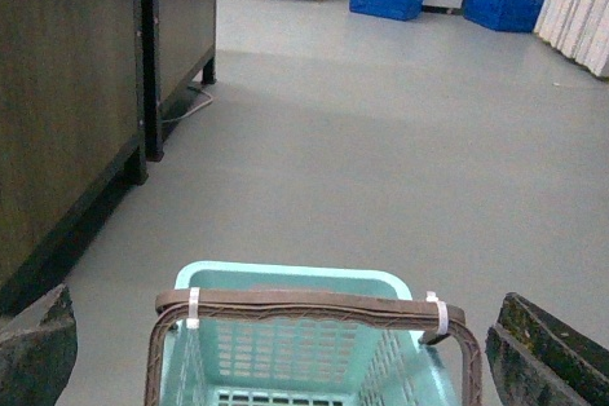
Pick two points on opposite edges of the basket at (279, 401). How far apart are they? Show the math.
Real size ≈ 28.1 cm
Edge pixels: (146, 380), (480, 380)
Apparent size = 480 - 146 = 334 px
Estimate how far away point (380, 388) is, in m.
0.63
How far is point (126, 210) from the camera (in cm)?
106.3
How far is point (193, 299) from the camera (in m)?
0.43
